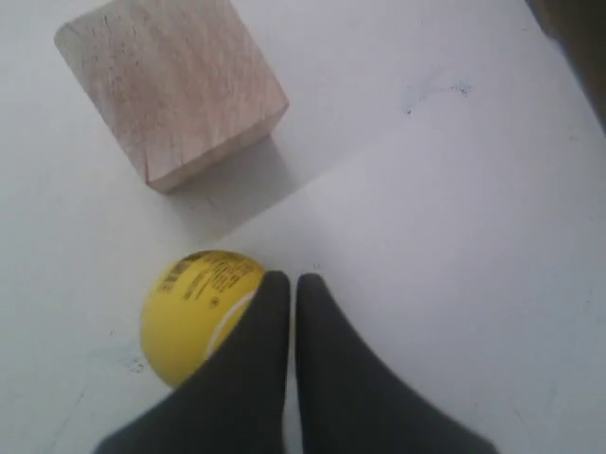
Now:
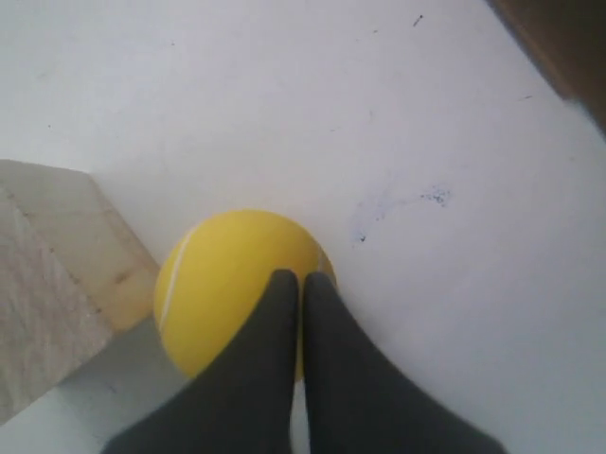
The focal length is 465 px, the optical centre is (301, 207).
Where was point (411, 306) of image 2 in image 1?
[439, 165]
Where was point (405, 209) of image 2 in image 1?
[440, 95]
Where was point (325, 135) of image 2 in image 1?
[388, 32]
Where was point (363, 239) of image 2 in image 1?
[409, 113]
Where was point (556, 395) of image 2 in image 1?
[530, 238]
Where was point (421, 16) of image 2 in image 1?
out of view
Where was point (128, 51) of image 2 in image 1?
out of view
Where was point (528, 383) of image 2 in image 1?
[513, 227]
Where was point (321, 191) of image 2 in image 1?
[382, 72]
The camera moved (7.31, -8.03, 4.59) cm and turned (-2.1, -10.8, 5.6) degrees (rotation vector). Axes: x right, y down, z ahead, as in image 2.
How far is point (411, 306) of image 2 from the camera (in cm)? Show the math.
Match in image 1: (439, 165)
Lens distortion: small
With the camera's turn undone = (439, 165) rotated by (2.1, 10.8, -5.6) degrees = (536, 125)
Shift in y = 125 - 306 = -181 px
Pixels from centre = 125 - 207 = -82 px
Depth = (focal length * move down - pixels from centre * move ahead) / shift = (465 * (-8.03) - (-82) * 4.59) / (-181) = (-3733.95 - (-376.38)) / (-181) = -3357.57 / (-181) = 18.6 cm
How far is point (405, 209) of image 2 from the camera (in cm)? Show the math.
Match in image 1: (440, 95)
Lens distortion: small
With the camera's turn undone = (440, 95) rotated by (2.1, 10.8, -5.6) degrees = (530, 49)
Shift in y = 49 - 209 = -160 px
Pixels from centre = 49 - 207 = -158 px
Depth = (focal length * move down - pixels from centre * move ahead) / shift = (465 * (-8.03) - (-158) * 4.59) / (-160) = (-3733.95 - (-725.22)) / (-160) = -3008.73 / (-160) = 18.8 cm
